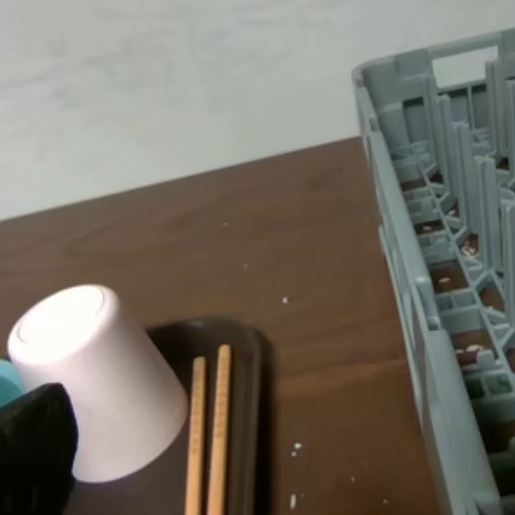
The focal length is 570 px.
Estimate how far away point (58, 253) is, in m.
0.534
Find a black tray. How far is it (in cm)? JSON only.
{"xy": [129, 507], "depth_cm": 27.8}
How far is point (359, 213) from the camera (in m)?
0.480
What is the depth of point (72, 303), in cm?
29.0
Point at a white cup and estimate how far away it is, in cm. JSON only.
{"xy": [80, 345], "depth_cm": 26.6}
